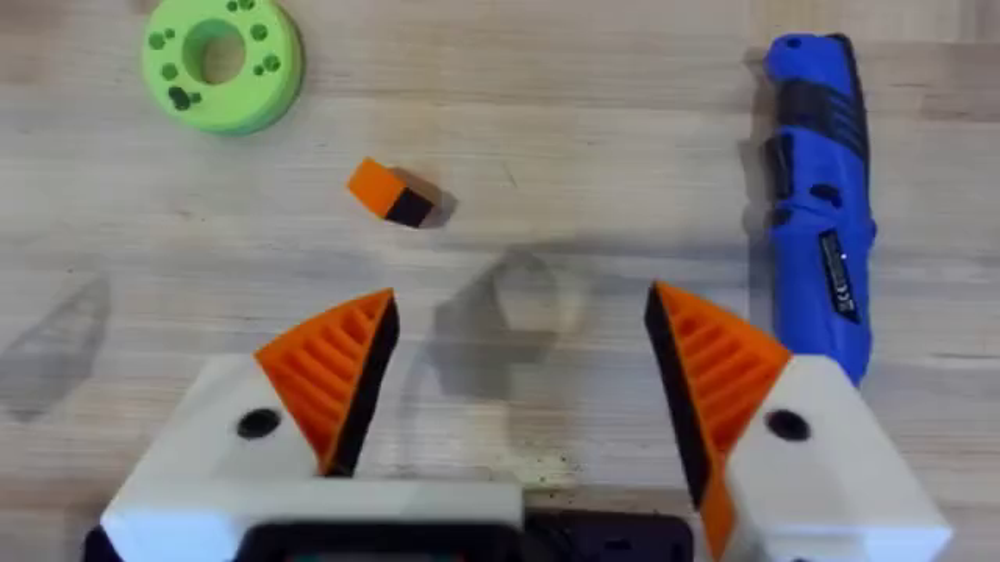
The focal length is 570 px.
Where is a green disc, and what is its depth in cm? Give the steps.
Pixel: (238, 106)
Opposite edges: (144, 67), (302, 67)
Apparent size = 302 − 144 = 158 px
True size ≈ 9.0 cm
Distance = focal length × true size ÷ apparent size = 570 × 9.0 ÷ 158 = 32.5 cm
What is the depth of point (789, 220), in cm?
31.1
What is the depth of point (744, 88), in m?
0.343
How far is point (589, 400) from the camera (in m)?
0.348
